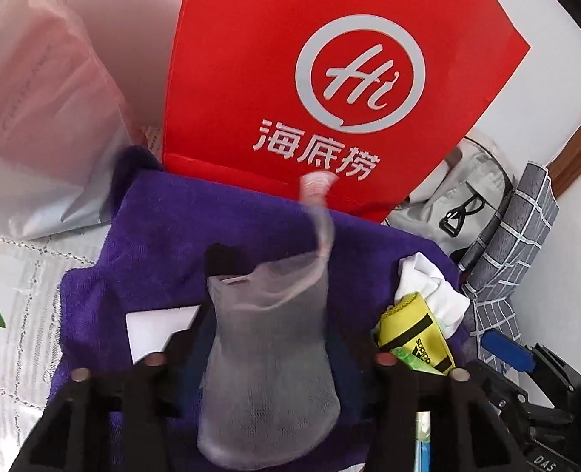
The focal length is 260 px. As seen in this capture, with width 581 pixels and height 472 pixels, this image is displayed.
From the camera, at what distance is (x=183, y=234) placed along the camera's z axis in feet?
0.576

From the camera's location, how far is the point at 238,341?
0.112m

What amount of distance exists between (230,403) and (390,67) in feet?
0.649

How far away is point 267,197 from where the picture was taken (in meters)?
0.210

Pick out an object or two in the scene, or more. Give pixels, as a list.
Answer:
- grey mesh sock (270,372)

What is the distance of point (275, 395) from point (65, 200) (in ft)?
0.576

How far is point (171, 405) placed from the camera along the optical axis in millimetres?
58

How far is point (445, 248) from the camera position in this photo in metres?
0.289

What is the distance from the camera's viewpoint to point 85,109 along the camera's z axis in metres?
0.106

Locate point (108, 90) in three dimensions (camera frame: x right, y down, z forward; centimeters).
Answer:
(-11.7, -9.8, 12.1)

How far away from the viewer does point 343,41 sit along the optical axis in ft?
0.371

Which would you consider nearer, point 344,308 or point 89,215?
point 89,215

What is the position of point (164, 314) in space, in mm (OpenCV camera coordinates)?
(-69, 43, 128)

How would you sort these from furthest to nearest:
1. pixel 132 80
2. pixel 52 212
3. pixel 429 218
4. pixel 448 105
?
pixel 429 218 > pixel 132 80 > pixel 448 105 > pixel 52 212

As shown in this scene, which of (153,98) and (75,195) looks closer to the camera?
(75,195)

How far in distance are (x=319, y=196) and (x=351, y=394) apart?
167 millimetres

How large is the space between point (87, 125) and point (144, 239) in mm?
86

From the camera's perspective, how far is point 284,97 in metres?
0.143
